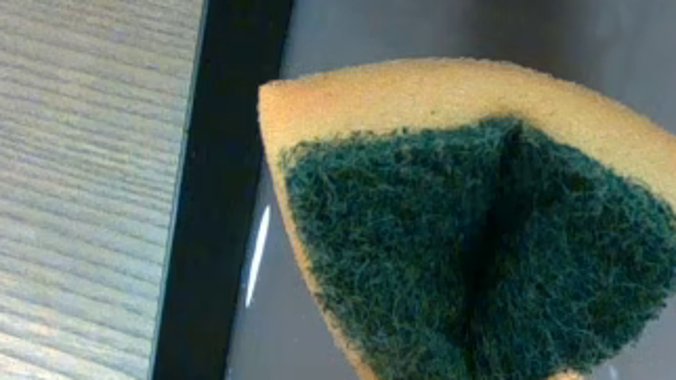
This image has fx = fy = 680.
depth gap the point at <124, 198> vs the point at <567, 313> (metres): 0.14
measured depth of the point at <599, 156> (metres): 0.07
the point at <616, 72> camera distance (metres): 0.17
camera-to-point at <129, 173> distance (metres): 0.21
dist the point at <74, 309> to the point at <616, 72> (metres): 0.18
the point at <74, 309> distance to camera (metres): 0.23
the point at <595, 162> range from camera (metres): 0.07
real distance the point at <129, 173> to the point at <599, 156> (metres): 0.17
